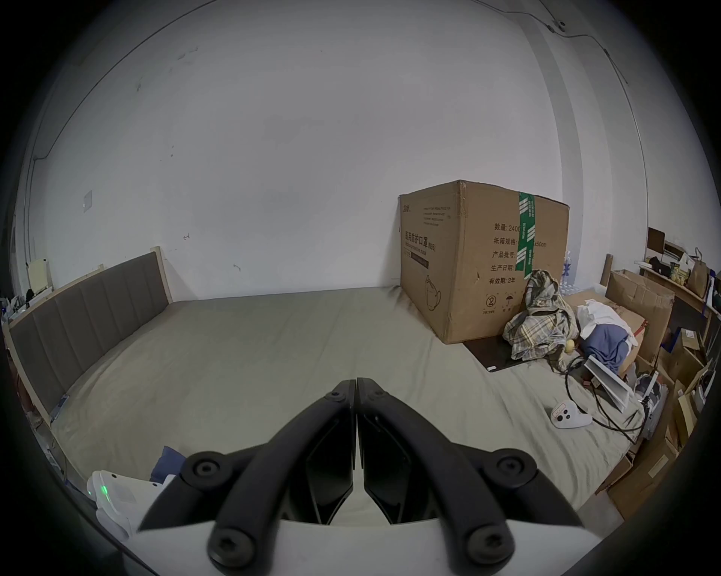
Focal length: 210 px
what depth is the spot at column 254, row 429 at
In metres, please. Use a full sentence. -> The estimated depth of the spot at column 254, row 429 from the camera is 0.355 metres.
How far is the spot at column 254, row 429 located from the spot at column 310, row 286 in metres? Use a full sentence. -> The direct distance between the spot at column 254, row 429 and the spot at column 310, row 286 works out to 0.872 metres.
How far is the spot at column 444, row 141 from me, looking through this camera in metres? Use a full sentence. -> From the lens, the spot at column 444, row 141 is about 0.945 metres away.
camera to the spot at column 479, row 287 distance pls
In metres, please. Use a full sentence. -> As far as I can tell, the spot at column 479, row 287 is 0.583 metres from the camera.
